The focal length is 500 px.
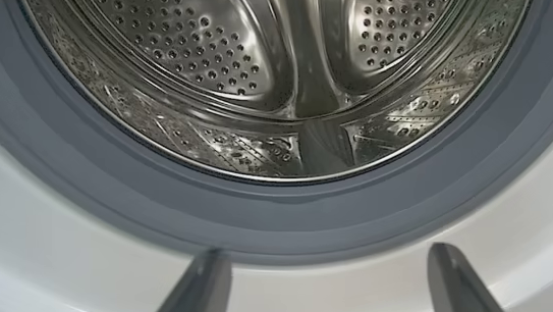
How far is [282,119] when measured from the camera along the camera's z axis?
639mm

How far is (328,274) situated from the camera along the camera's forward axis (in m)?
0.323

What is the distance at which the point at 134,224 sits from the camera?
307 mm

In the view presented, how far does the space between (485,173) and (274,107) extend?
1.251 feet

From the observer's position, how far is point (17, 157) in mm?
286

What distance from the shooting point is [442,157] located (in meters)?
0.312

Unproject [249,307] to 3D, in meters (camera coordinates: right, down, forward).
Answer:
(-0.018, 0.105, 0.337)

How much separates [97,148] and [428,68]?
42.6 centimetres

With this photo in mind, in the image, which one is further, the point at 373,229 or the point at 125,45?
the point at 125,45

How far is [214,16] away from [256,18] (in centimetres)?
4.7

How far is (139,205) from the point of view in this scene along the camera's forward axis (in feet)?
1.002

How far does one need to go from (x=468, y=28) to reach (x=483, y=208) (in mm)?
350

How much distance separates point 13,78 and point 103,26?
1.081 feet

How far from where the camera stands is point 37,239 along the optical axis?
317 mm

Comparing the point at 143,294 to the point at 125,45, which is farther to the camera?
the point at 125,45

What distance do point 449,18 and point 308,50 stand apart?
175 mm

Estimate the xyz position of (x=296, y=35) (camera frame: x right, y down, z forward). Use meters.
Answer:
(0.027, -0.143, 0.608)

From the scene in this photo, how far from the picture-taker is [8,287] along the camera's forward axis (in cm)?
33.1

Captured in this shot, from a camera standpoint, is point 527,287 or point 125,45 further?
point 125,45

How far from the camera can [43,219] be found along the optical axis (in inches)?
12.13

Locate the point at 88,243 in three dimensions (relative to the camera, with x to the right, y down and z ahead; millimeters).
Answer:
(-113, 54, 314)
